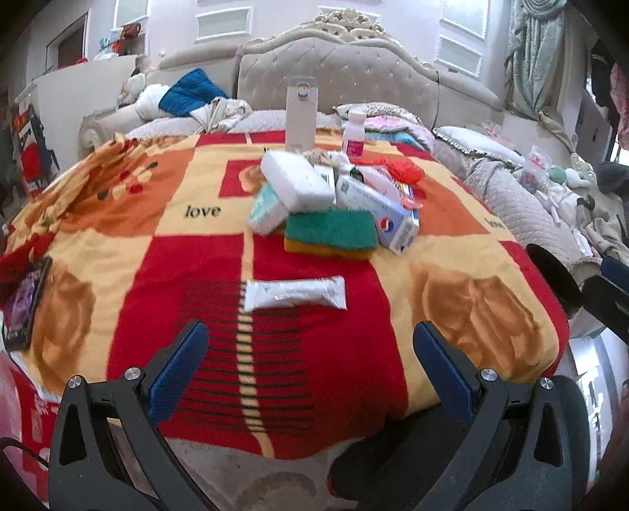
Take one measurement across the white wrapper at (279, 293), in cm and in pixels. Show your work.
Actual size ≈ 9.1 cm
Opposite edges: (243, 295), (345, 292)
Size in pixels = √((345 - 243)² + (295 - 292)²) = 102 px
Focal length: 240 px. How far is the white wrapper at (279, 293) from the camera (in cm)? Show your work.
Depth = focal length × actual size / size in pixels = 240 × 9.1 / 102 = 21.4 cm
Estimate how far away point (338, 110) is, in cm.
132.2
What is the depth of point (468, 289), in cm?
24.3
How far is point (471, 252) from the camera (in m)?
0.291
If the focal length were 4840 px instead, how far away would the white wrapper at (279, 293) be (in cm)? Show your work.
Depth = focal length × actual size / size in pixels = 4840 × 9.1 / 102 = 431.8 cm
